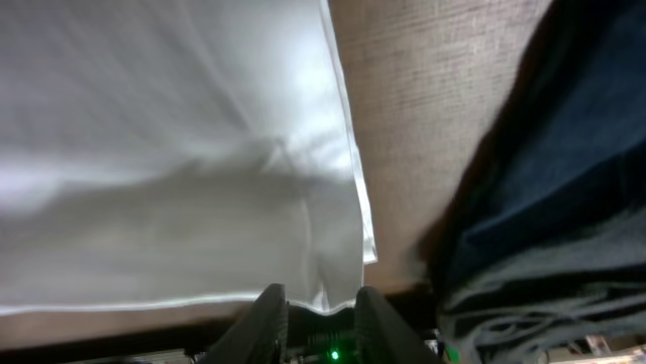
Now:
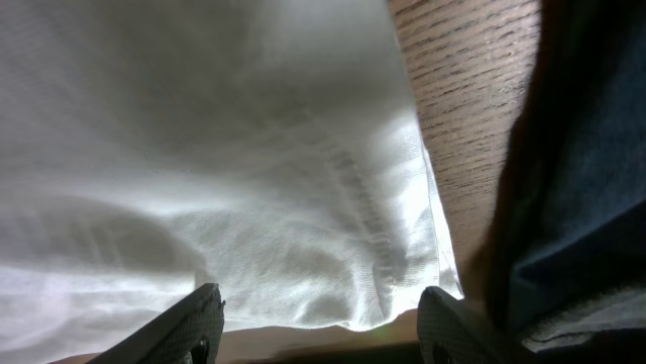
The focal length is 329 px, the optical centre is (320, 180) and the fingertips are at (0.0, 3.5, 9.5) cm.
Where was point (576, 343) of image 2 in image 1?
[493, 288]
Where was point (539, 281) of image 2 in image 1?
[478, 244]
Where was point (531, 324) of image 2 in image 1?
[467, 275]
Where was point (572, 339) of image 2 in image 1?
[492, 285]
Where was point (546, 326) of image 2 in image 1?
[478, 275]
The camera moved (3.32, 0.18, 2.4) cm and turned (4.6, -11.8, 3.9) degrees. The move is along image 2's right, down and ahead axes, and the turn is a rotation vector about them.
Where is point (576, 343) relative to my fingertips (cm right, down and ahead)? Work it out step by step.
In image 1: (493, 288)
Lens distortion: small
With the camera's turn undone = (493, 288) rotated by (-4.6, 11.8, -3.9) degrees = (609, 320)
Parallax in x = 609 - 576 = 33 px
Pixels from centre = 609 - 320 = 289 px
Depth = (focal length × move right - pixels from centre × move ahead) / parallax = (329 × 3.32 - 289 × 2.4) / 33 = (1092.28 - 693.6) / 33 = 398.68 / 33 = 12.1 cm
Right of the camera ≈ 9.6 cm
Down from the camera ≈ 6.0 cm
From the fingertips = (right, down, depth) - fingertips = (9.6, 6.0, 12.1) - (0.0, 3.5, 9.5) = (9.6, 2.5, 2.6) cm
If I closed now, would that point be between the fingertips? no
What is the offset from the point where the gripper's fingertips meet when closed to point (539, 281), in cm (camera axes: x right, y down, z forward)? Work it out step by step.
In image 1: (478, 244)
Lens distortion: small
With the camera's turn undone = (478, 244) rotated by (-4.6, 11.8, -3.9) degrees = (582, 268)
Parallax in x = 582 - 539 = 43 px
Pixels from centre = 582 - 320 = 262 px
Depth = (focal length × move right - pixels from centre × move ahead) / parallax = (329 × 3.32 - 262 × 2.4) / 43 = (1092.28 - 628.8) / 43 = 463.48 / 43 = 10.8 cm
Right of the camera = (x - centre x) × depth / focal length = (539 - 320) × 10.8 / 329 = 7.2 cm
Down from the camera = (y - centre y) × depth / focal length = (281 - 180) × 10.8 / 329 = 3.3 cm
From the fingertips = (right, down, depth) - fingertips = (7.2, 3.3, 10.8) - (0.0, 3.5, 9.5) = (7.2, -0.2, 1.3) cm
If I closed now, would that point be between the fingertips? no
